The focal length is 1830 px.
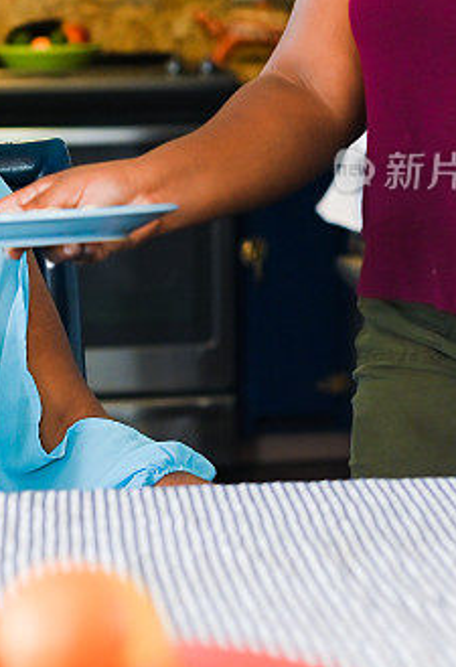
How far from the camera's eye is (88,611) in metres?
0.70

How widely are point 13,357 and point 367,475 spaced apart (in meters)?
0.35

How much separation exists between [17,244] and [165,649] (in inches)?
26.7

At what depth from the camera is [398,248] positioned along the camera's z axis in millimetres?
1649

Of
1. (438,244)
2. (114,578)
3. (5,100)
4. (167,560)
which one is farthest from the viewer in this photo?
(5,100)

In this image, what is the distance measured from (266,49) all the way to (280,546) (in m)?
3.31

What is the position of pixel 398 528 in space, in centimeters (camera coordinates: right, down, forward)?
(12, 13, 129)

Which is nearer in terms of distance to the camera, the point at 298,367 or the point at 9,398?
the point at 9,398

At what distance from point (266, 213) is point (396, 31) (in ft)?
8.70

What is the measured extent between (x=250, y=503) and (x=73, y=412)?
0.42m

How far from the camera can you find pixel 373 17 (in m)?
1.64

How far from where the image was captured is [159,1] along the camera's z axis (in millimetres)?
4768

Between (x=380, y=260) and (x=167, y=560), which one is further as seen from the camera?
(x=380, y=260)

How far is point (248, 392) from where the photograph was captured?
435cm

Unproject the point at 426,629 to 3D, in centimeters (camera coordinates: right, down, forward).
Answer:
(11, 17, 107)

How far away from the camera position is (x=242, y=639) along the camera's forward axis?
1.05 metres

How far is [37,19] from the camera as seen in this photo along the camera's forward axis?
15.5ft

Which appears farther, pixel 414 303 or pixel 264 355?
pixel 264 355

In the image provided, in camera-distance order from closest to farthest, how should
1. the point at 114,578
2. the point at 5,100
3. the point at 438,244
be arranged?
the point at 114,578 → the point at 438,244 → the point at 5,100

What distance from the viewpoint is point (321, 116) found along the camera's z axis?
5.75 ft

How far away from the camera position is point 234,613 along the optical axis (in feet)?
3.61

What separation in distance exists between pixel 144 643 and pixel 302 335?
12.0 feet

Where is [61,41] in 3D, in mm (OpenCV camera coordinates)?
(-405, -713, 4425)
